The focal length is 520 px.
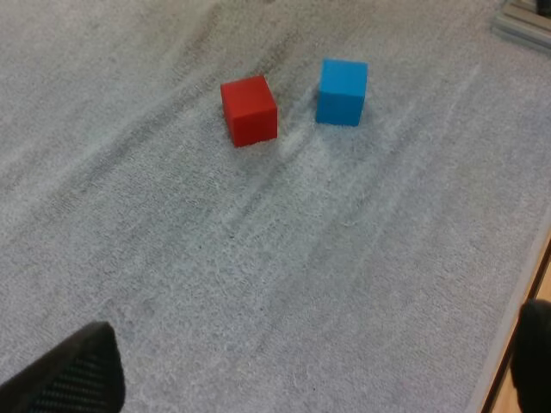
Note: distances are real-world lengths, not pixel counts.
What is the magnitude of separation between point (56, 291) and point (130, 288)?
2.08 inches

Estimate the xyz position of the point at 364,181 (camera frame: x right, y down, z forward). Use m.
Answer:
(0.064, -0.029, 0.432)

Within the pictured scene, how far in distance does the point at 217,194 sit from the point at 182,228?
4.0cm

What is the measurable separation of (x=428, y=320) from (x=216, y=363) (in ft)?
0.492

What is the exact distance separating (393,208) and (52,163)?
0.927 feet

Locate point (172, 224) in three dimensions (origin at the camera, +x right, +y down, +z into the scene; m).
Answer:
(-0.089, 0.007, 0.410)

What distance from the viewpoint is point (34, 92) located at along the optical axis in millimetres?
479

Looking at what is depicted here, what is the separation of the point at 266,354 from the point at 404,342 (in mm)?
95

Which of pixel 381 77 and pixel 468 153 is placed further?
pixel 381 77

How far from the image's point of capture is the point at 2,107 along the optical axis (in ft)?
1.543

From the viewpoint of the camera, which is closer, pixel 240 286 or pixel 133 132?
pixel 240 286

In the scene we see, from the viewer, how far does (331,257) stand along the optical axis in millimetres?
396

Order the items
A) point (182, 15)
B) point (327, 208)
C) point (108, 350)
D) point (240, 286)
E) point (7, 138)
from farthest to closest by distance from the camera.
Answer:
point (182, 15) → point (7, 138) → point (327, 208) → point (240, 286) → point (108, 350)

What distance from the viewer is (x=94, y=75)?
19.31 inches

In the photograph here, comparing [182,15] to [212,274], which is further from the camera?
[182,15]

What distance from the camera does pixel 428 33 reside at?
523 millimetres

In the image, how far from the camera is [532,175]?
0.434 metres

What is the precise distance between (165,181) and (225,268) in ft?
0.311

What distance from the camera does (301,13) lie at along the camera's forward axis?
21.11 inches

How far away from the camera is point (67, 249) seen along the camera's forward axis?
39.9 cm

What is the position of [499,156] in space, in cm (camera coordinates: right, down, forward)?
(17.9, -5.0, 44.4)

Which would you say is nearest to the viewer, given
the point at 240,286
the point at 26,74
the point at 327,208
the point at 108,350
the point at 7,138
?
the point at 108,350

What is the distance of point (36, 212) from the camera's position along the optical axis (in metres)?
0.414
